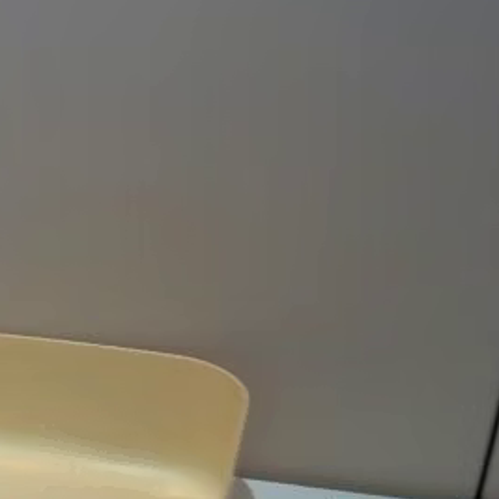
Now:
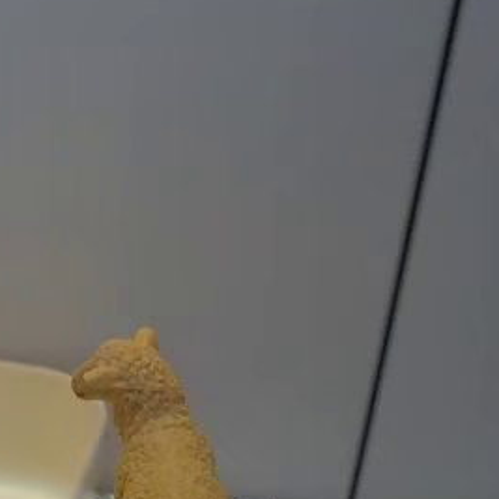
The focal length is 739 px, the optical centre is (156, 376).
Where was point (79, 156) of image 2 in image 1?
[227, 156]
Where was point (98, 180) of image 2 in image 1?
[244, 179]
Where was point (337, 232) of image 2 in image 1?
[476, 223]
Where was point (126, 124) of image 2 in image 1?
[273, 125]
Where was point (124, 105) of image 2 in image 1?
[272, 108]
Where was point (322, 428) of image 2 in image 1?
[454, 416]
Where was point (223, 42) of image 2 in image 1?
[370, 45]
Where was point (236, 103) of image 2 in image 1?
[381, 102]
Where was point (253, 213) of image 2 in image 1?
[393, 207]
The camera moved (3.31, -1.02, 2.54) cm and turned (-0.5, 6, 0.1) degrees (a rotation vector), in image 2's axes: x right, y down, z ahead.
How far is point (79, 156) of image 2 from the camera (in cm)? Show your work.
In image 1: (227, 156)
Lens distortion: small
Corrected for the turn = (227, 156) rotated by (0.5, -6, -0.1) degrees = (149, 150)
Shift in x = 149 - 79 = 70 px
Pixels from centre = 149 - 156 = -7 px
Depth = (focal length * move right - pixels from centre * move ahead) / shift = (739 * 3.31 - (-7) * 2.54) / 70 = (2446.09 - (-17.78)) / 70 = 2463.87 / 70 = 35.2 cm
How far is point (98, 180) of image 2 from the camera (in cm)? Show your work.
In image 1: (244, 179)
Lens distortion: small
Corrected for the turn = (244, 179) rotated by (0.5, -6, -0.1) degrees = (166, 173)
Shift in x = 166 - 98 = 68 px
Pixels from centre = 166 - 156 = 10 px
Depth = (focal length * move right - pixels from centre * move ahead) / shift = (739 * 3.31 - 10 * 2.54) / 68 = (2446.09 - 25.4) / 68 = 2420.69 / 68 = 35.6 cm
